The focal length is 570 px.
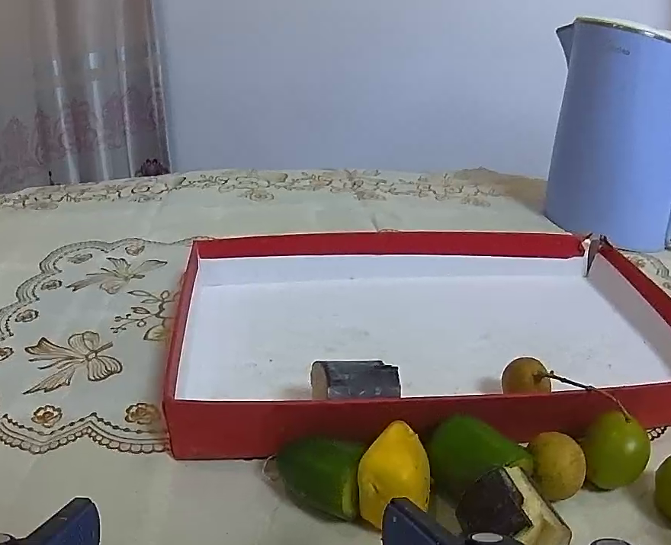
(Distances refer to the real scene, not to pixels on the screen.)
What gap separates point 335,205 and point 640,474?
1.377ft

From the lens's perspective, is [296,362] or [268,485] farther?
[296,362]

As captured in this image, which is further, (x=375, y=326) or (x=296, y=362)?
(x=375, y=326)

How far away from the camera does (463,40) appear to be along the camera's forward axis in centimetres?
117.5

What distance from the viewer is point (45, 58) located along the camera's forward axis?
1.048m

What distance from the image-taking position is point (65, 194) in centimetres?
62.6

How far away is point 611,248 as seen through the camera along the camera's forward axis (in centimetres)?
41.9

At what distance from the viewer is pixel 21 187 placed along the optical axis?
0.988 metres

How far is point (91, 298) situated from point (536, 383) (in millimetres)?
301

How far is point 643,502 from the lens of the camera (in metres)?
0.226

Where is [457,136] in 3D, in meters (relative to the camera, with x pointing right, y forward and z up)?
(0.284, 1.269, 0.317)

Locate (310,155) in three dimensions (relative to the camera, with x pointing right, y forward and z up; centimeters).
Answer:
(-5.4, 135.5, 28.3)

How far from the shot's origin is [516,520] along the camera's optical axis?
0.586 feet

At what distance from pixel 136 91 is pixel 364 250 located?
114.2 centimetres

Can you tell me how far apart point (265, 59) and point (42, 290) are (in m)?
1.029

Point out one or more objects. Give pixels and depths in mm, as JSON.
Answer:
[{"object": "dark chunk", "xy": [356, 379], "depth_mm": 247}, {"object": "dark-skinned chunk", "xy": [515, 508], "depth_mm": 183}, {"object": "red box", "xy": [438, 413], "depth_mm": 238}, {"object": "blue kettle", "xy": [621, 146], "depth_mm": 516}, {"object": "longan", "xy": [526, 375], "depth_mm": 273}]

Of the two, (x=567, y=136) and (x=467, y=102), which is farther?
(x=467, y=102)

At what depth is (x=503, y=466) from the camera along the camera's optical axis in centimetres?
20.5
